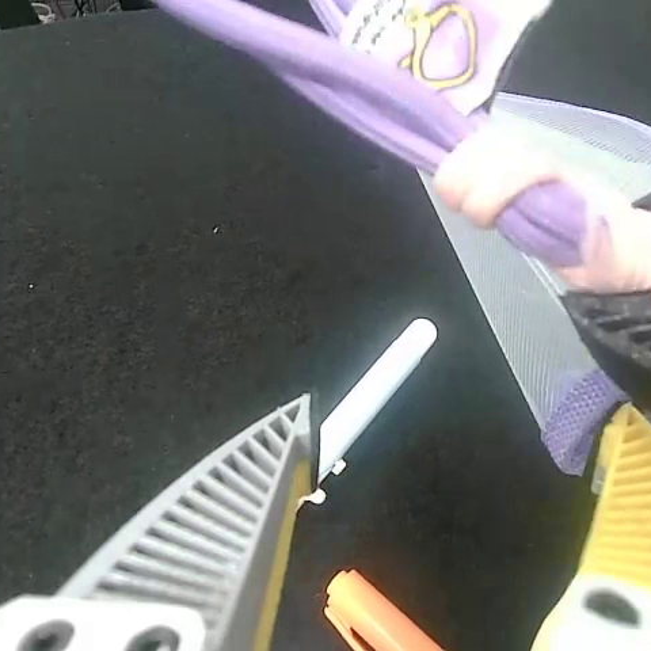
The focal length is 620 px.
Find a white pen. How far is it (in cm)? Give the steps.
Location: (377, 387)
Edges: (353, 386), (383, 408)
Apparent size = sqrt((383 - 353)^2 + (408 - 386)^2) = 37 px
True size ≈ 1.4 cm
Distance = focal length * true size / apparent size = 620 * 1.4 / 37 = 23.5 cm
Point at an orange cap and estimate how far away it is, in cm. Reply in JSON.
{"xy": [364, 617], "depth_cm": 17.4}
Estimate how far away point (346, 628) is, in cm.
17.8
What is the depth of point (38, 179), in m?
0.319
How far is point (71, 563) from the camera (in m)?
0.196
